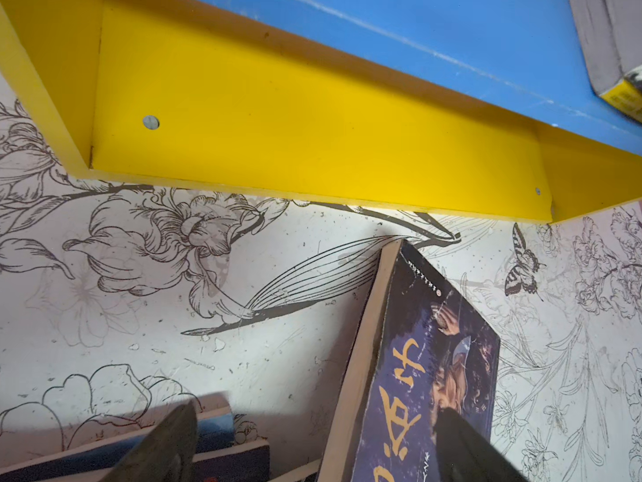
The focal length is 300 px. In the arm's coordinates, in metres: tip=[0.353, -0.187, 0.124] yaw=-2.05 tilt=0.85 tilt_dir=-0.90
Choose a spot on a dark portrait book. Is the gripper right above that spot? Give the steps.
Dark portrait book: at (424, 359)
Where the gripper would land: (237, 388)
Gap right in the picture ≈ 0.129 m
Gap up in the picture ≈ 0.015 m
Picture right, in the arm's axes = (cos(yaw), sin(yaw)) = (cos(-2.05), sin(-2.05)) = (-0.461, -0.887)
Picture up, in the arm's axes = (-sin(yaw), cos(yaw)) = (0.887, -0.461)
Move = gap right × picture right + gap up × picture up = 0.129 × (-0.461, -0.887) + 0.015 × (0.887, -0.461) = (-0.046, -0.121) m
Goal = tip + move = (0.353, -0.187) + (-0.046, -0.121) = (0.307, -0.308) m
Distance to move = √((-0.046)² + (-0.121)²) = 0.129 m
Lined up (within 0.02 m)? 0.129 ≥ 0.02, so no
